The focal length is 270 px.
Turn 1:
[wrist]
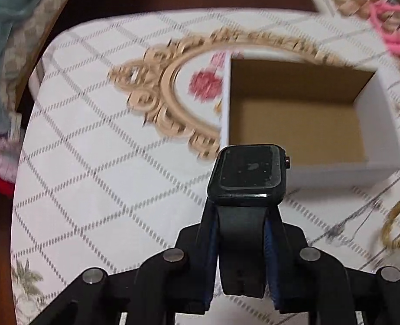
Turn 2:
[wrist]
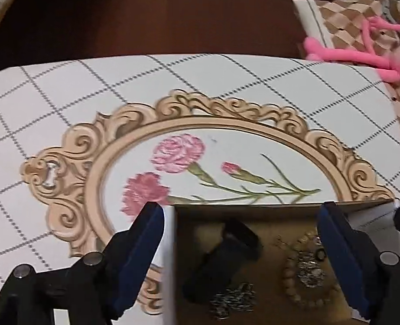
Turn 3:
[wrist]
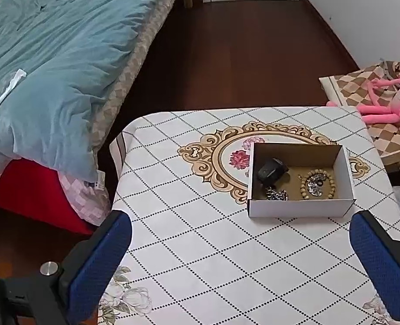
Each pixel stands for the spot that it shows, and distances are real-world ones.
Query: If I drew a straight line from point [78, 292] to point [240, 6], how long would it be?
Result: approximately 245.5 cm
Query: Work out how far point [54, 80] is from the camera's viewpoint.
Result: approximately 54.5 cm
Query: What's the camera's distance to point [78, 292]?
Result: approximately 7.4 cm
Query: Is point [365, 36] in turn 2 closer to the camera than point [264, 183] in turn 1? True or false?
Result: false
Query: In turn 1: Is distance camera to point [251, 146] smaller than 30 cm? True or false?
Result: true
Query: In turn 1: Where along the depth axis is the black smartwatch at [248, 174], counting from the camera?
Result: approximately 11.4 cm
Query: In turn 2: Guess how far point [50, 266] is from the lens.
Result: approximately 20.4 cm
